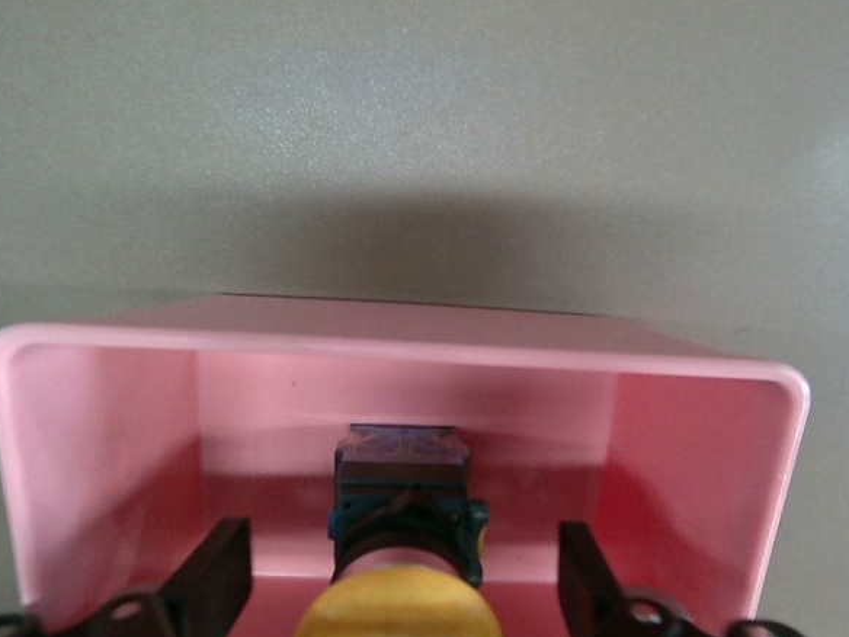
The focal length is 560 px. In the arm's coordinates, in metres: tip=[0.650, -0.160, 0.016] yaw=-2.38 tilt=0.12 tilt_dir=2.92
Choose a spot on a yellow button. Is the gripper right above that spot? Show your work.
Yellow button: pixel (399, 636)
Spot straight below the gripper: (409, 505)
Gap right in the picture ≈ -0.003 m
Gap up in the picture ≈ 0.020 m, ignoring height (the point only appears below the landing spot because of the viewpoint)
Picture right, in the arm's axes = (cos(yaw), sin(yaw)) = (cos(-2.38), sin(-2.38)) = (-0.724, -0.690)
Picture up, in the arm's axes = (-sin(yaw), cos(yaw)) = (0.690, -0.724)
Move = gap right * picture right + gap up * picture up = -0.003 * (-0.724, -0.690) + 0.020 * (0.690, -0.724) = (0.016, -0.012) m
Goal = tip + move = (0.650, -0.160) + (0.016, -0.012) = (0.666, -0.172) m
Length of the move = sqrt(0.016^2 + (-0.012)^2) = 0.02000 m
Lined up (within 0.02 m)? 0.02000 >= 0.02, so no
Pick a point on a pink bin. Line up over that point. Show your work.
Pink bin: pixel (415, 346)
Spot straight below the gripper: (409, 505)
Gap right in the picture ≈ 0.001 m
Gap up in the picture ≈ 0.069 m
Picture right, in the arm's axes = (cos(yaw), sin(yaw)) = (cos(-2.38), sin(-2.38)) = (-0.724, -0.690)
Picture up, in the arm's axes = (-sin(yaw), cos(yaw)) = (0.690, -0.724)
Move = gap right * picture right + gap up * picture up = 0.001 * (-0.724, -0.690) + 0.069 * (0.690, -0.724) = (0.047, -0.051) m
Goal = tip + move = (0.650, -0.160) + (0.047, -0.051) = (0.697, -0.211) m
Length of the move = sqrt(0.047^2 + (-0.051)^2) = 0.069 m
Lined up before moving (within 0.02 m)? 0.069 >= 0.02, so no
